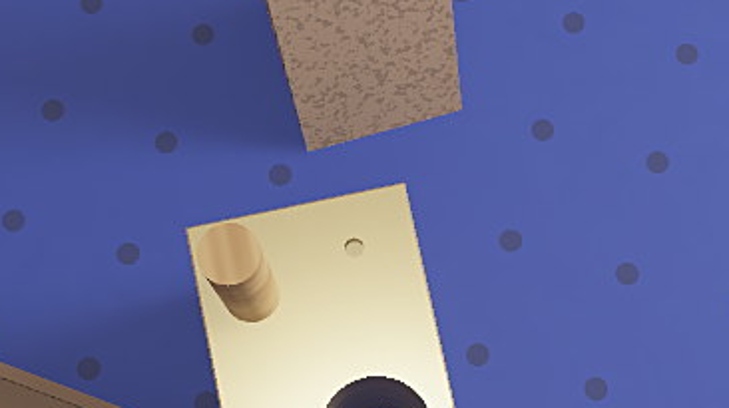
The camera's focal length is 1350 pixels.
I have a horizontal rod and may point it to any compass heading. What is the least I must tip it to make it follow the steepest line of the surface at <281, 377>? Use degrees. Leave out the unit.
0

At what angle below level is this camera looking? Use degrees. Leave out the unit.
74

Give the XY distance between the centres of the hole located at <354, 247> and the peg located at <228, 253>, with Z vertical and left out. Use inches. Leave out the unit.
1.0

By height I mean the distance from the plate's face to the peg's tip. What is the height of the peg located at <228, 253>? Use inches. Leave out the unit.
1.5

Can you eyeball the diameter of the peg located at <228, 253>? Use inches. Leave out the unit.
0.5

